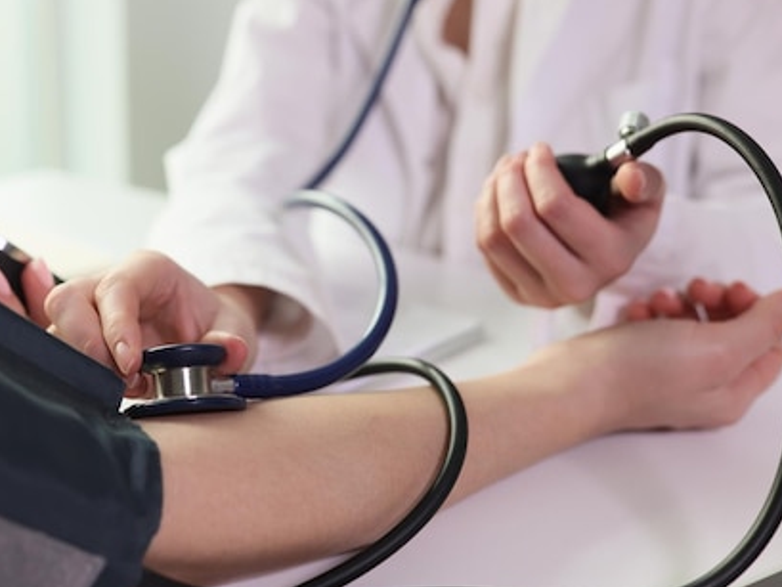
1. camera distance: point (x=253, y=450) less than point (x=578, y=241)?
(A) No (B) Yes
B
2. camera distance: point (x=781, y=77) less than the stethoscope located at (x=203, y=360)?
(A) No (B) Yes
A
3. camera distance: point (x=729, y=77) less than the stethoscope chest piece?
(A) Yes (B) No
B
